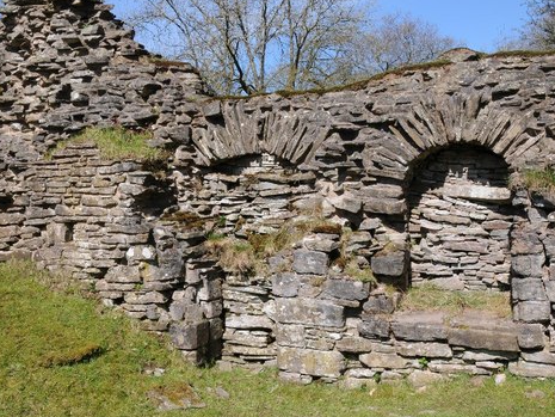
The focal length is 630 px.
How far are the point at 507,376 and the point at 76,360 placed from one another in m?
5.37

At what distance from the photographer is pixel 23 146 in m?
11.0

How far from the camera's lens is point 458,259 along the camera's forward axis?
356 inches

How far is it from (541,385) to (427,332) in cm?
141

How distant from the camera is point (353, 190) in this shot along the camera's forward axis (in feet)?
30.2

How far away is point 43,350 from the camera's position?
800 centimetres

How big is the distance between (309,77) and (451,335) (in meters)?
17.6

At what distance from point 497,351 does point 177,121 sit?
5.92 meters

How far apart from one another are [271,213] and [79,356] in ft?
11.6

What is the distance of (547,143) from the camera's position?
26.7 feet

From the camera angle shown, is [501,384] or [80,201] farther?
[80,201]

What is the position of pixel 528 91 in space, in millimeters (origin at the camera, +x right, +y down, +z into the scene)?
(3233, -1511, 8230)

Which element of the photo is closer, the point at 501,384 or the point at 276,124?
the point at 501,384

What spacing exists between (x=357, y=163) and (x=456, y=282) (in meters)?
2.21

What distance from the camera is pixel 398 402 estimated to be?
777cm

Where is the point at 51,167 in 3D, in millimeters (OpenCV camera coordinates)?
(-3762, -677, 10418)

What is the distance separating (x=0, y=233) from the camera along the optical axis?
10799mm

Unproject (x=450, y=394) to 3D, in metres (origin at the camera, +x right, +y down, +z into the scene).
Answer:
(2.09, 2.24, 7.70)

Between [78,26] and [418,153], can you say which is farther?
[78,26]

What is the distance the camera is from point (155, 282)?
9409 mm

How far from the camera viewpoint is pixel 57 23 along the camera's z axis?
1072cm
